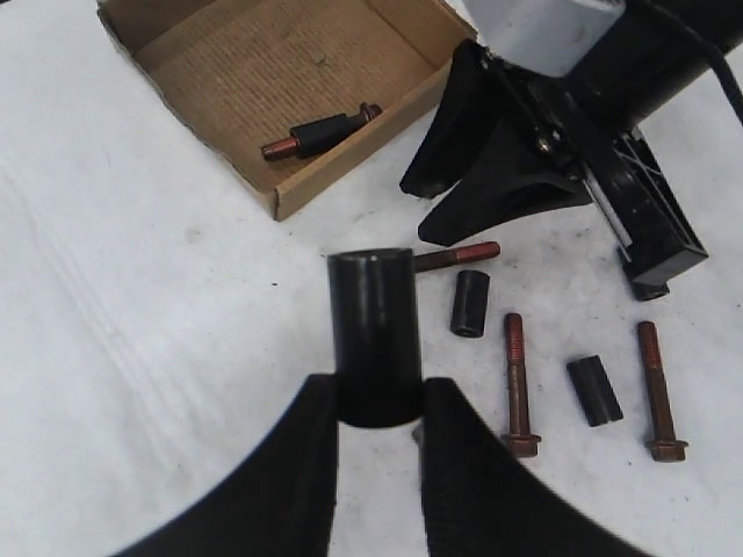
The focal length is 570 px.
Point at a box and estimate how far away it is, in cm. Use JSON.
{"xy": [318, 178], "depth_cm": 30.5}
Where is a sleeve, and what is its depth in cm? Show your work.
Position in the image: (374, 337)
Opposite edges: (371, 250), (381, 427)
Apparent span = √((381 - 371)² + (427 - 250)²) = 177 px
Actual span ≈ 3.4 cm
Depth = focal length × actual span / apparent span = 570 × 3.4 / 177 = 10.9 cm
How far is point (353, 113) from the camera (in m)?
0.351
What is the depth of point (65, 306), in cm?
29.2
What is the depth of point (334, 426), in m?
0.103
